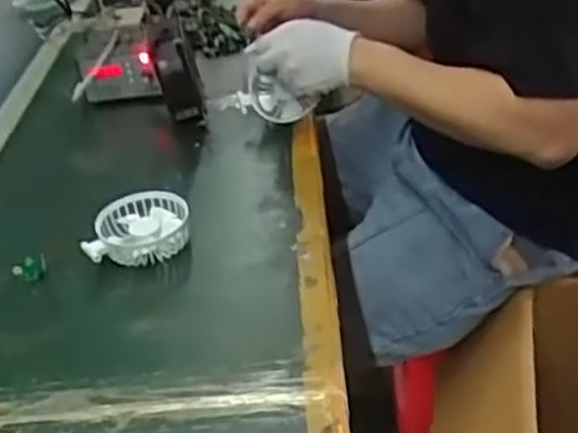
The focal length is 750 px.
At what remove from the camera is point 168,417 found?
1.815 ft

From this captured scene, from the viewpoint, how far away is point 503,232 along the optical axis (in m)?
0.918

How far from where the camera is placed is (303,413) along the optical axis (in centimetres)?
53.9

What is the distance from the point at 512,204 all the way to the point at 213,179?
0.413 metres

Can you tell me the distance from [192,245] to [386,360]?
35.7cm

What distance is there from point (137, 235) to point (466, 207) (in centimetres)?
43.2

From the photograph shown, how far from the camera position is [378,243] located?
928mm

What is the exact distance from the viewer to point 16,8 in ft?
4.877

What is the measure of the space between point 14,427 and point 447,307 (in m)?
0.535

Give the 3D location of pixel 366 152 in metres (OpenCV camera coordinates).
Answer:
(0.116, -0.096, 1.128)

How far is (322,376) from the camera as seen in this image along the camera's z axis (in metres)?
0.573

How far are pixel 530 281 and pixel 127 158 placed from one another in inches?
19.79

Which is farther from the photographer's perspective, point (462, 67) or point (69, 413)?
point (462, 67)

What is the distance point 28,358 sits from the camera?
2.026 ft

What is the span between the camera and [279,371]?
0.575 m

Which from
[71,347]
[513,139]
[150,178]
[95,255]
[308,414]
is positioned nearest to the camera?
[308,414]

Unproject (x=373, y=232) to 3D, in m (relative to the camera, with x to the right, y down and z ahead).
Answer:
(0.104, 0.019, 0.938)

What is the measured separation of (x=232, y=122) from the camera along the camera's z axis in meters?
0.934

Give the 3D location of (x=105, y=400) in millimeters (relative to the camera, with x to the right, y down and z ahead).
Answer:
(-139, 139, 569)

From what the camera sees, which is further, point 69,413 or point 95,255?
point 95,255

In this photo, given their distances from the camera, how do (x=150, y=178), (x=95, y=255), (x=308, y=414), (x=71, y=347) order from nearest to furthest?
(x=308, y=414) < (x=71, y=347) < (x=95, y=255) < (x=150, y=178)

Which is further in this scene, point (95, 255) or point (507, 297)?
point (507, 297)

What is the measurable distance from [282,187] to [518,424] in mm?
401
